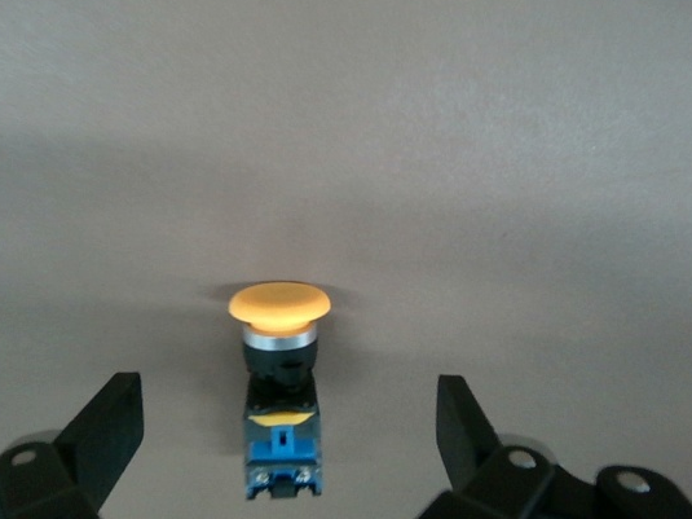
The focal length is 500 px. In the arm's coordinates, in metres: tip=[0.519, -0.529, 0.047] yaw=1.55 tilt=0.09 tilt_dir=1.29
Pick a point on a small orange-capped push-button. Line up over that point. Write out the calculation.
Small orange-capped push-button: at (278, 308)
Where the gripper would land: (288, 377)
Offset right in the image ≈ -0.003 m
Offset up in the image ≈ 0.026 m
Image right, in the arm's axes = (cos(yaw), sin(yaw)) = (cos(1.55), sin(1.55)) = (0.021, 1.000)
Image up, in the arm's axes = (-sin(yaw), cos(yaw)) = (-1.000, 0.021)
Move = offset right × image right + offset up × image up = -0.003 × (0.021, 1.000) + 0.026 × (-1.000, 0.021) = (-0.026, -0.002) m
New position = tip + move = (0.519, -0.529) + (-0.026, -0.002) = (0.493, -0.531) m
Distance to move = √((-0.026)² + (-0.002)²) = 0.026 m
Lined up to begin with (within 0.02 m)? 0.026 ≥ 0.02, so no
